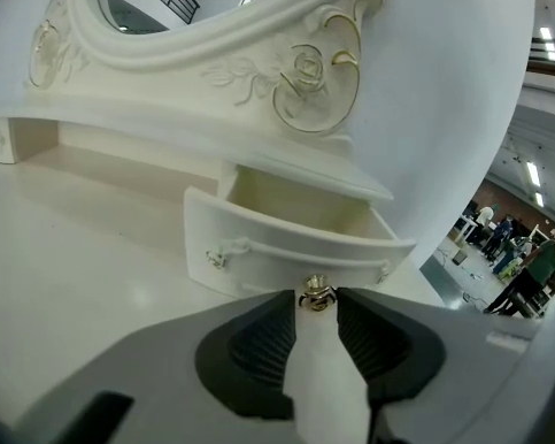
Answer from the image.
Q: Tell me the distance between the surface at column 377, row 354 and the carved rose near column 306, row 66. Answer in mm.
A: About 280 mm apart.
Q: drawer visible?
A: yes
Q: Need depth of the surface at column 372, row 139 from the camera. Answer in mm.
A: Roughly 279 mm.
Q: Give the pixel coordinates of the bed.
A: I can't spot any bed.
